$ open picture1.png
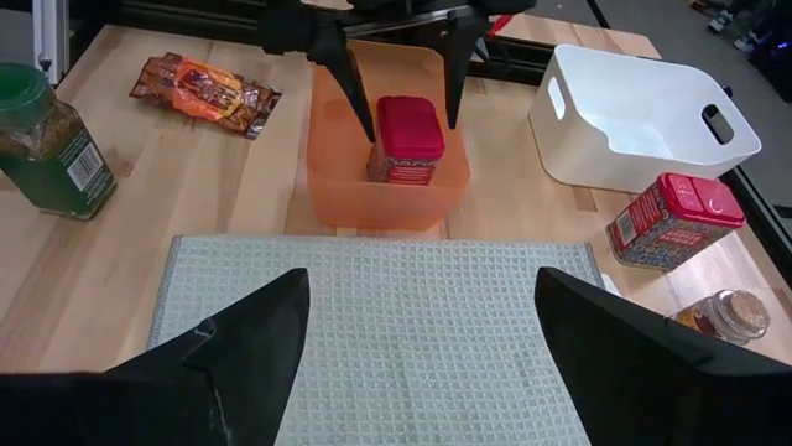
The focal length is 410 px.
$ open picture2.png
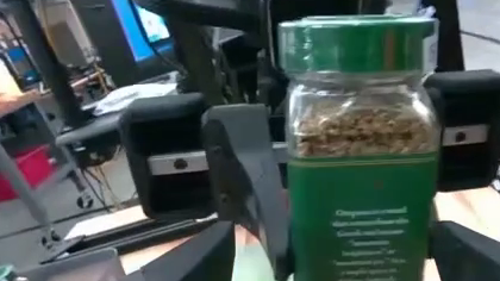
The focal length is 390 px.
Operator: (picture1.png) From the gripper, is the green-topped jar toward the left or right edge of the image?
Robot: left
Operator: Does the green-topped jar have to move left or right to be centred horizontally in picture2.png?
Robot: left
